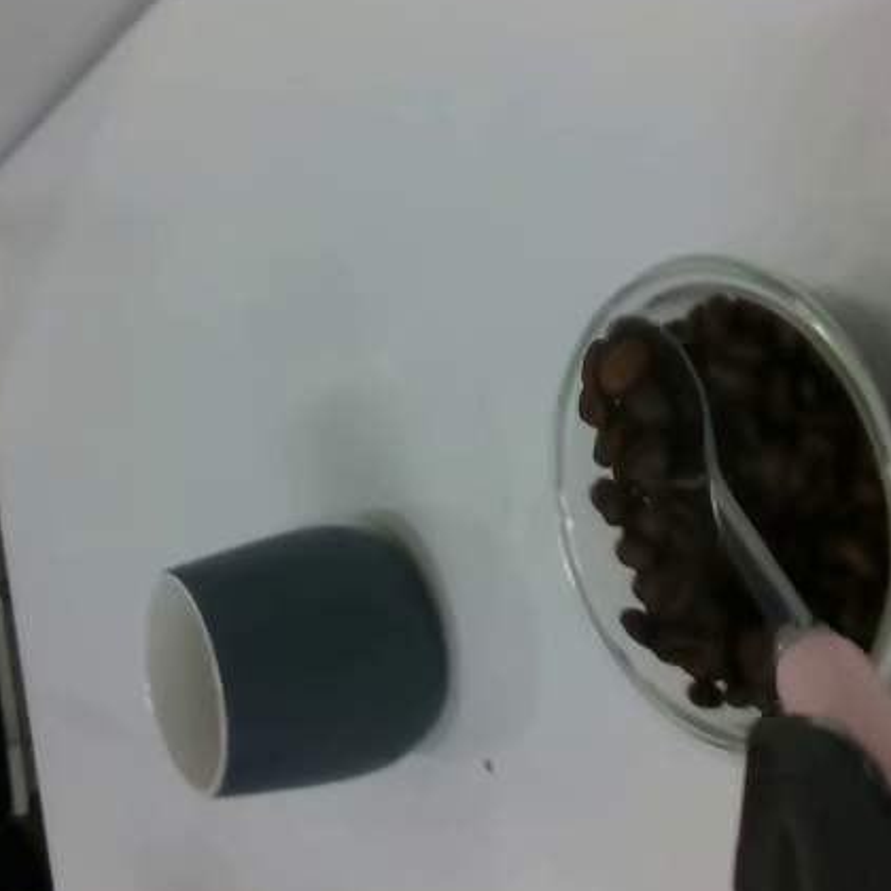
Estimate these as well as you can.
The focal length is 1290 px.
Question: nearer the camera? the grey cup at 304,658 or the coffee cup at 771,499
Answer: the coffee cup

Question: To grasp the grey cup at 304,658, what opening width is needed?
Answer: 0.11 metres

